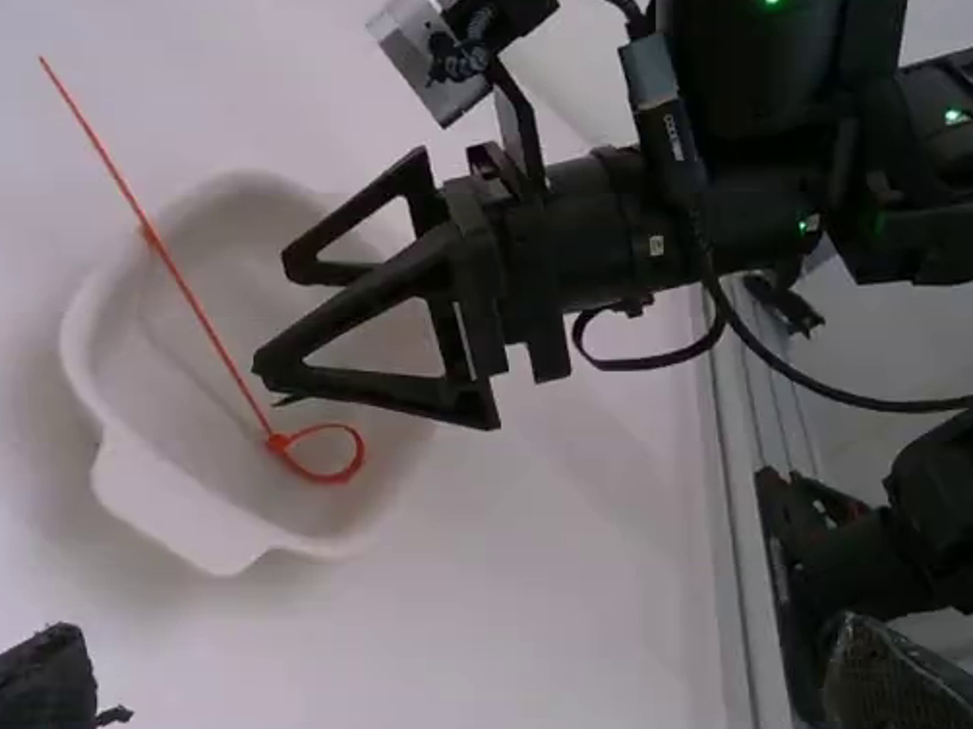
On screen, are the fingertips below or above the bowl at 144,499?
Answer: below
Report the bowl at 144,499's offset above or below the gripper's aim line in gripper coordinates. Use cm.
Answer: 6.1 down
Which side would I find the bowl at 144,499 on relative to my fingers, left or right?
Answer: left
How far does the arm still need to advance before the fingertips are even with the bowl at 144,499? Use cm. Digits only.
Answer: 12.4
